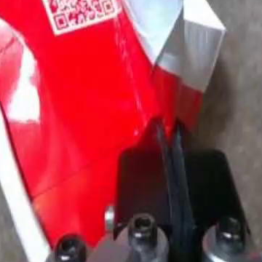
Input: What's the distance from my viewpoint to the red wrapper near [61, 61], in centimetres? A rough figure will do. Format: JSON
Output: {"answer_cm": 13}
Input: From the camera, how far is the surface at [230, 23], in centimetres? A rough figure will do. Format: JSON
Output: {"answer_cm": 19}
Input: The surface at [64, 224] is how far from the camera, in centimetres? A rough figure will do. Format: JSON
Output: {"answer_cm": 13}
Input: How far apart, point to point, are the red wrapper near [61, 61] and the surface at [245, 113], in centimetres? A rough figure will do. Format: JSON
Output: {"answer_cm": 9}
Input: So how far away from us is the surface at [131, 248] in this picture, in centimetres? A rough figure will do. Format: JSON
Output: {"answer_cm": 8}
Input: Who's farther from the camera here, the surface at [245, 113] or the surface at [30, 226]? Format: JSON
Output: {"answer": "surface at [245, 113]"}
